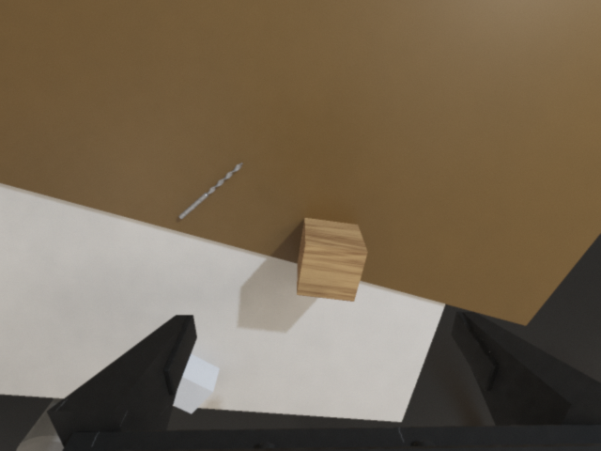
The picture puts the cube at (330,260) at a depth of 19 cm.
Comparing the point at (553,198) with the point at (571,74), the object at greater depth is the point at (553,198).
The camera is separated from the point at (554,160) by 20 cm.
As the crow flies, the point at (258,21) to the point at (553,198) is 21 cm.
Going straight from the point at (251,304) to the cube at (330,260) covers 9 cm.
